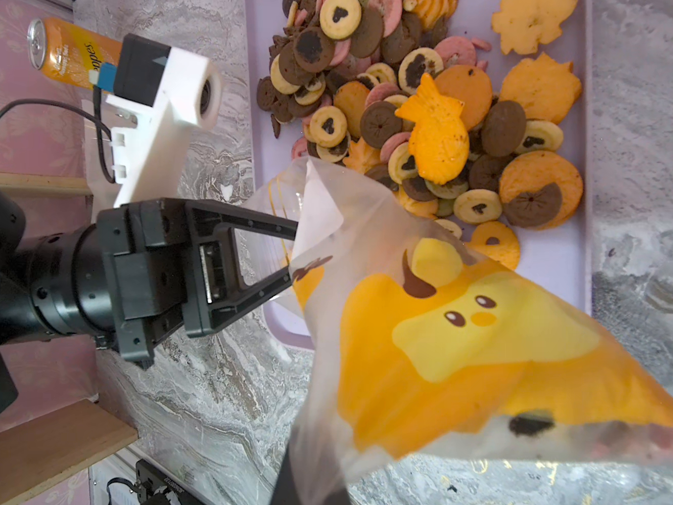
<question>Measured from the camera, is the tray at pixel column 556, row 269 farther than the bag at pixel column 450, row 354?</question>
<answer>yes</answer>
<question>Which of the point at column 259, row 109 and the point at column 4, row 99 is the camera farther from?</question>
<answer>the point at column 4, row 99</answer>
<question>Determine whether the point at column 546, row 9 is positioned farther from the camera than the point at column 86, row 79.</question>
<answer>no</answer>
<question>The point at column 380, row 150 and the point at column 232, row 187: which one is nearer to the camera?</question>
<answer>the point at column 380, row 150</answer>
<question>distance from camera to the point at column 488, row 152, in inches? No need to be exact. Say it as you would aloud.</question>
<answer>nine inches</answer>
